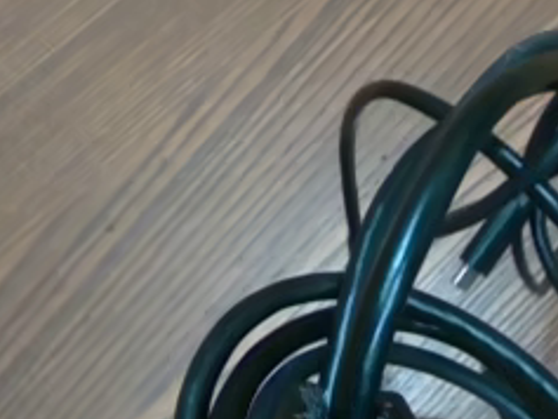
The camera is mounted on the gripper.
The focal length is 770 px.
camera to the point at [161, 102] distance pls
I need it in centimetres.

45.0 centimetres

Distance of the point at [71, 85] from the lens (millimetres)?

468 millimetres

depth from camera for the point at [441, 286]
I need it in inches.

14.7 inches

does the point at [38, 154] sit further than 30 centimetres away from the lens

yes

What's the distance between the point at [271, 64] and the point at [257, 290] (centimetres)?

13.7 centimetres

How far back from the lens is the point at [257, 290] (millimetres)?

392 millimetres

